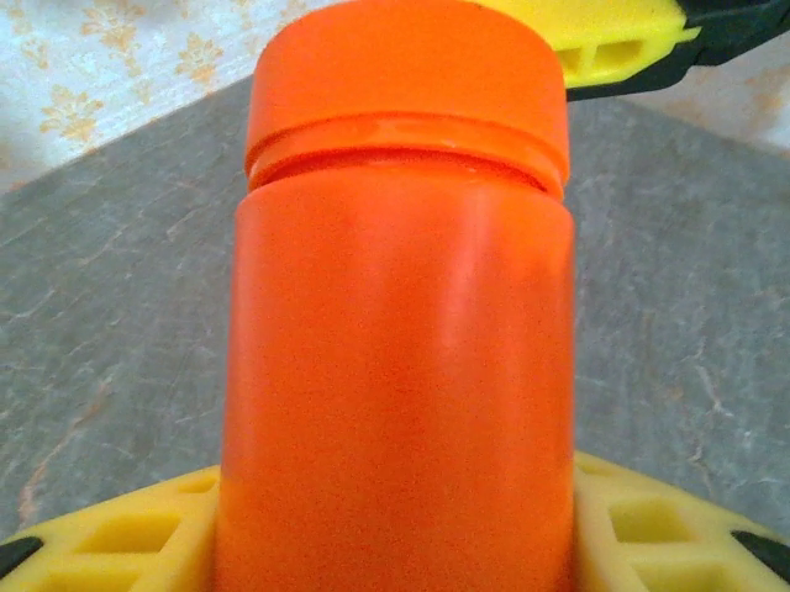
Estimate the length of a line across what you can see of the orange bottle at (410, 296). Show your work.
True span: about 4.7 cm
Endpoints: (233, 296), (572, 296)
Span in pixels = 572 - 233 = 339 px
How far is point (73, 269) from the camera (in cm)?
37.6
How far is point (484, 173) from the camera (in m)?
0.060
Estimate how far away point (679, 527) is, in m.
0.063
